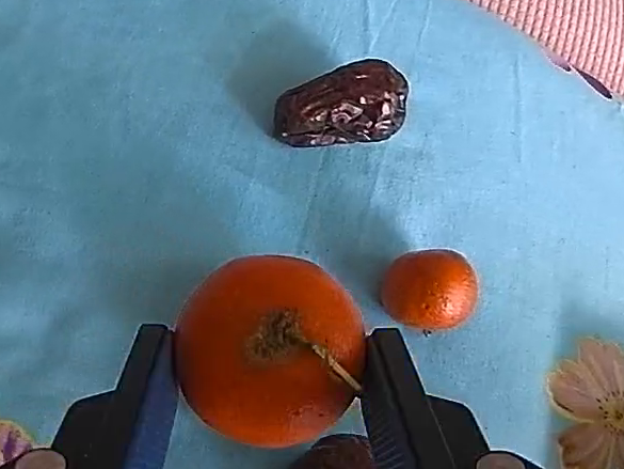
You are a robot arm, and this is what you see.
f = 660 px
How wide is the small orange at pixel [431, 287] from the gripper's point of view in millimetres? Leave out the unit.
Answer: 35
How far does the camera sit from the small orange at pixel [431, 287] in millimetres? Leave out the unit.
Answer: 219
